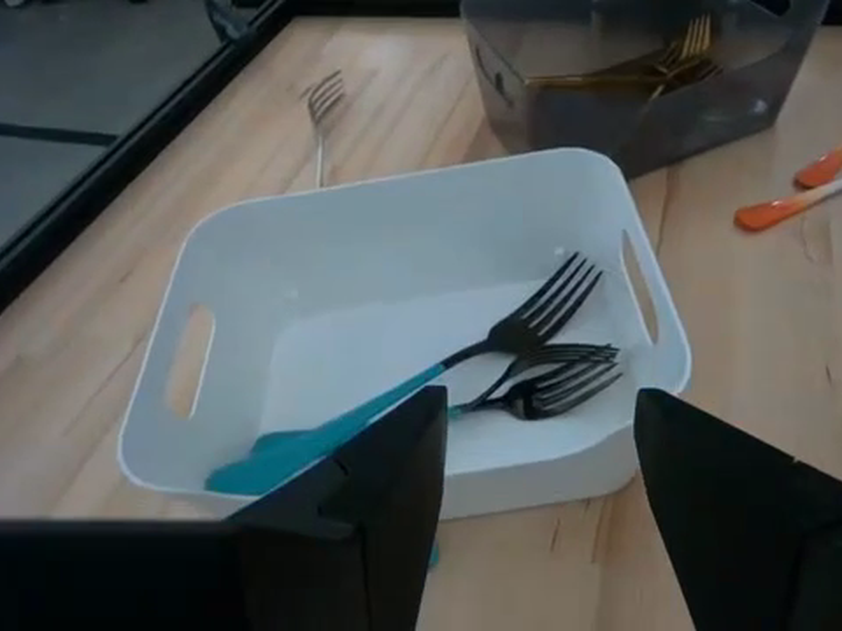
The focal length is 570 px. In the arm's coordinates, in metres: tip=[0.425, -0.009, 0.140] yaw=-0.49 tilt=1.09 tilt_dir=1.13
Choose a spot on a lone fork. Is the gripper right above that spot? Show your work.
Lone fork: at (321, 107)
Spot straight below the gripper: (560, 621)
Gap right in the picture ≈ -0.164 m
Gap up in the picture ≈ 0.374 m
Picture right, in the arm's axes = (cos(yaw), sin(yaw)) = (cos(-0.49), sin(-0.49)) = (0.882, -0.471)
Picture up, in the arm's axes = (-sin(yaw), cos(yaw)) = (0.471, 0.882)
Move = gap right * picture right + gap up * picture up = -0.164 * (0.882, -0.471) + 0.374 * (0.471, 0.882) = (0.032, 0.407) m
Target = tip + move = (0.425, -0.009) + (0.032, 0.407) = (0.457, 0.398) m
Length of the move = sqrt(0.032^2 + 0.407^2) = 0.408 m
Lined up (within 0.02 m)? 0.408 >= 0.02, so no
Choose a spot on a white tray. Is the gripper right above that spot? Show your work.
White tray: at (407, 333)
Spot straight below the gripper: (560, 621)
Gap right in the picture ≈ -0.070 m
Gap up in the picture ≈ 0.137 m
Picture right, in the arm's axes = (cos(yaw), sin(yaw)) = (cos(-0.49), sin(-0.49)) = (0.882, -0.471)
Picture up, in the arm's axes = (-sin(yaw), cos(yaw)) = (0.471, 0.882)
Move = gap right * picture right + gap up * picture up = -0.070 * (0.882, -0.471) + 0.137 * (0.471, 0.882) = (0.003, 0.154) m
Target = tip + move = (0.425, -0.009) + (0.003, 0.154) = (0.428, 0.145) m
Length of the move = sqrt(0.003^2 + 0.154^2) = 0.154 m
Lined up (within 0.02 m)? 0.154 >= 0.02, so no
